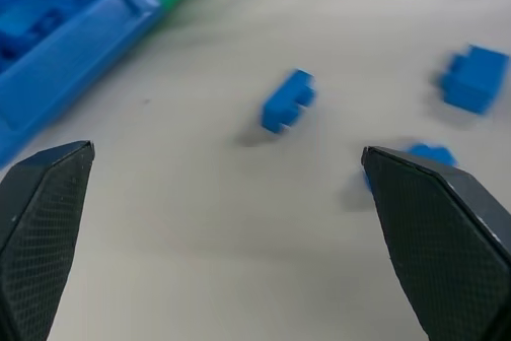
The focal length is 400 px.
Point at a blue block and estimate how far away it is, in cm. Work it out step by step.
Pixel: (280, 111)
Opposite edges: (265, 128), (311, 78)
Span in the image = √((311 − 265)² + (128 − 78)²) = 68 px
Actual span ≈ 3.4 cm
Depth = focal length × actual span / span in the image = 400 × 3.4 / 68 = 20.0 cm
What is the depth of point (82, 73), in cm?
19.0
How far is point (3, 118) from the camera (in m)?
0.165
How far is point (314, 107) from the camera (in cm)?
20.9
